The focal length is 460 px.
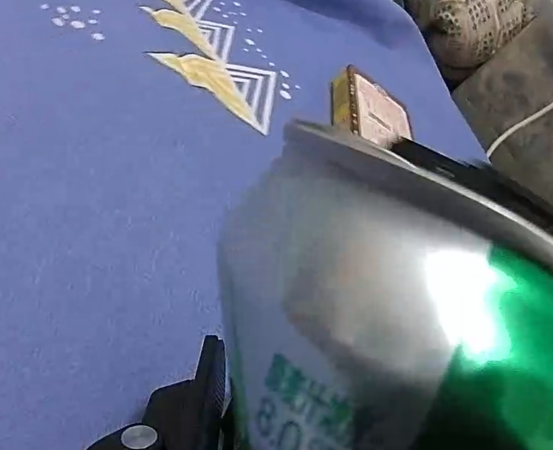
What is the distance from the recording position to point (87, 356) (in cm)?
13.0

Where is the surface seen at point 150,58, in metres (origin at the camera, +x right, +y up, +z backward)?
(-0.066, 0.088, -0.224)

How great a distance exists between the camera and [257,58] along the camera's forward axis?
292 mm

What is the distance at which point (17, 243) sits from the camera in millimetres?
133

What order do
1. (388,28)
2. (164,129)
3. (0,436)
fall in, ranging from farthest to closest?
1. (388,28)
2. (164,129)
3. (0,436)

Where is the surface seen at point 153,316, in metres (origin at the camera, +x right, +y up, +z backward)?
(-0.042, -0.031, -0.152)

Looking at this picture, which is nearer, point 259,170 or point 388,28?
point 259,170

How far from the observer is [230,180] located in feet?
0.689

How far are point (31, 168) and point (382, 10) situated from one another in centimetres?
43.7

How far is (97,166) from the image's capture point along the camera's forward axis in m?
0.170

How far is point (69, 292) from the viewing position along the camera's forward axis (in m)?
0.137

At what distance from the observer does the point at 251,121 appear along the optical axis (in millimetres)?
246

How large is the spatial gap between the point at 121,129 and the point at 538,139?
637 mm

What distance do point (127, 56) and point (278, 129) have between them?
93 millimetres

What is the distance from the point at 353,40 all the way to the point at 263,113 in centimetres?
23.0

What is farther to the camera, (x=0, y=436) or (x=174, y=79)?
(x=174, y=79)

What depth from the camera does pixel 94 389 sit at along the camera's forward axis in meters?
0.125

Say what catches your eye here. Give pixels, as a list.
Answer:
- white cable (549,106)
